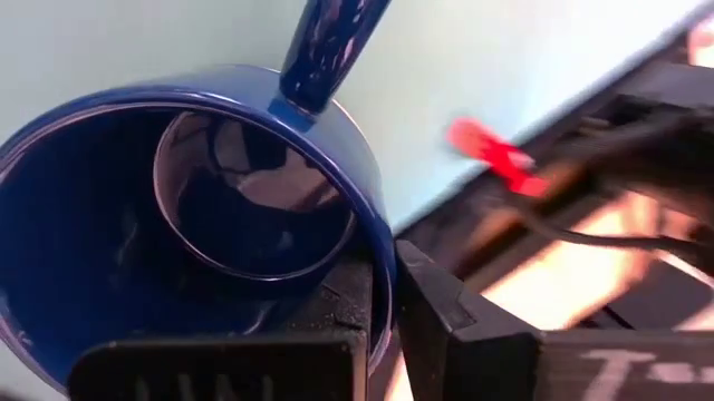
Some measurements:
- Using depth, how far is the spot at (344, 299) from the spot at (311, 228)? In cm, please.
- About 7.6 cm.
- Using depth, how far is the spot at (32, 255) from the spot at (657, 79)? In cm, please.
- About 25.3 cm.
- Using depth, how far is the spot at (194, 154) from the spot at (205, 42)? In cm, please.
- About 4.6 cm.
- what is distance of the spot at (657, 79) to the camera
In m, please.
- Its depth is about 0.170 m.
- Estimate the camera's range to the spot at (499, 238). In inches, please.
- Its depth is about 7.8 in.
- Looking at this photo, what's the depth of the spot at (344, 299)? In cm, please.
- Maybe 6.9 cm.
